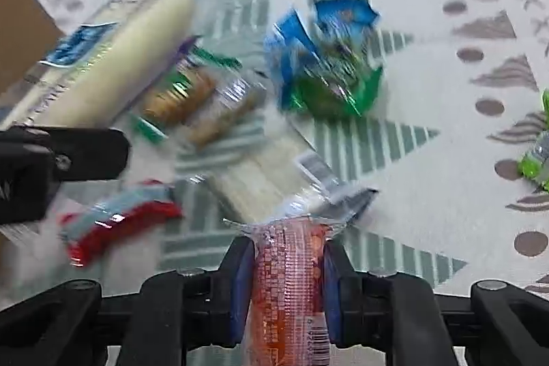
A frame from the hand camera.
With the gripper at the image centre, which of its sides is less likely to bump the red-and-white packet seen at x=118, y=221, right or left?
Right
If depth keying removed only the more distant of the small orange-red snack packet seen at x=285, y=292 and the red-and-white packet seen at x=118, y=221, would the red-and-white packet seen at x=118, y=221 disappear from the picture?
Yes
A person stands across from the camera looking straight at it. To that person, is the small orange-red snack packet seen at x=285, y=292 on the right or left side of the red-and-white packet seen at x=118, y=221?
Left
A rangefinder aimed at the small orange-red snack packet seen at x=285, y=292 accidentally measured the red-and-white packet seen at x=118, y=221 instead. Is the resulting reading for the small orange-red snack packet seen at x=285, y=292 too high or too low?
Too high
